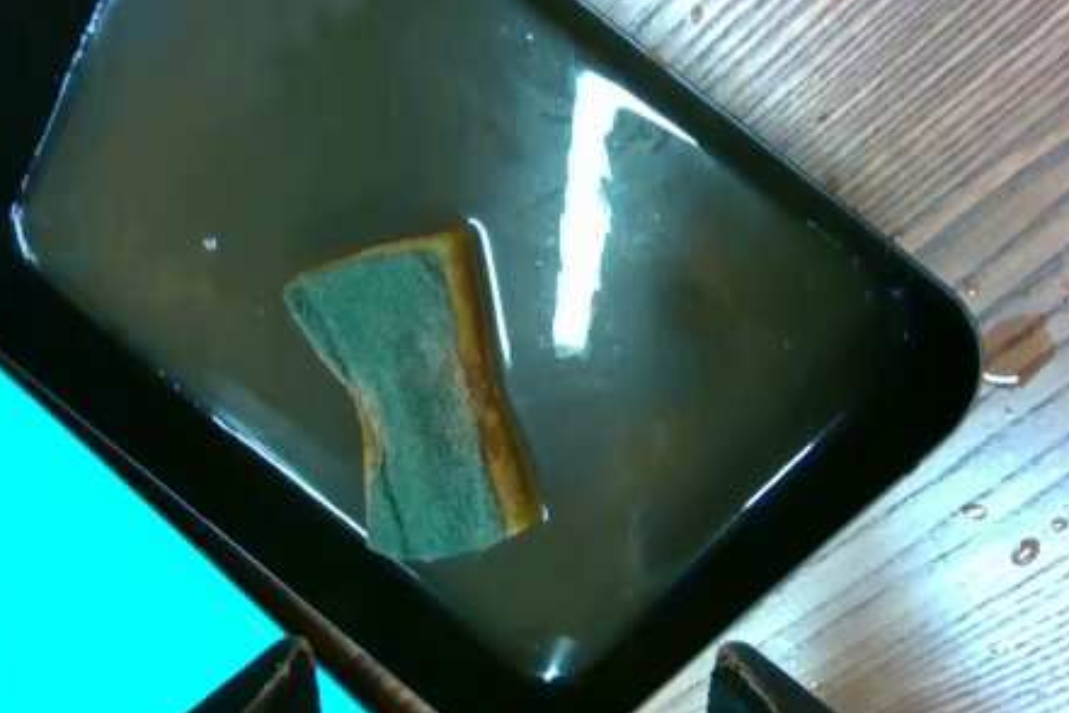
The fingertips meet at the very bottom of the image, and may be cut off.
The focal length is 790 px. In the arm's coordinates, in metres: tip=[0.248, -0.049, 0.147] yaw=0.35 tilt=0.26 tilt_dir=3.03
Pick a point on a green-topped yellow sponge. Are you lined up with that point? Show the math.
Green-topped yellow sponge: at (389, 311)
Where the gripper would land: (629, 358)
Gap right in the image: about -0.067 m
Gap up in the image: about 0.015 m
Image right, in the arm's axes = (cos(yaw), sin(yaw)) = (cos(0.35), sin(0.35)) = (0.939, 0.343)
Image up, in the arm's axes = (-sin(yaw), cos(yaw)) = (-0.343, 0.939)
Move = gap right * image right + gap up * image up = -0.067 * (0.939, 0.343) + 0.015 * (-0.343, 0.939) = (-0.068, -0.009) m
New position = tip + move = (0.248, -0.049) + (-0.068, -0.009) = (0.180, -0.058) m
Distance to move = sqrt((-0.068)^2 + (-0.009)^2) = 0.069 m
Lined up (within 0.02 m)? 0.069 >= 0.02, so no
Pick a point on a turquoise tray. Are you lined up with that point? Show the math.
Turquoise tray: at (110, 626)
Where the gripper would land: (629, 358)
Gap right in the image: about -0.208 m
Gap up in the image: about -0.132 m
Image right, in the arm's axes = (cos(yaw), sin(yaw)) = (cos(0.35), sin(0.35)) = (0.939, 0.343)
Image up, in the arm's axes = (-sin(yaw), cos(yaw)) = (-0.343, 0.939)
Move = gap right * image right + gap up * image up = -0.208 * (0.939, 0.343) + (-0.132) * (-0.343, 0.939) = (-0.150, -0.195) m
New position = tip + move = (0.248, -0.049) + (-0.150, -0.195) = (0.098, -0.244) m
Distance to move = sqrt((-0.150)^2 + (-0.195)^2) = 0.246 m
Lined up (within 0.02 m)? 0.246 >= 0.02, so no
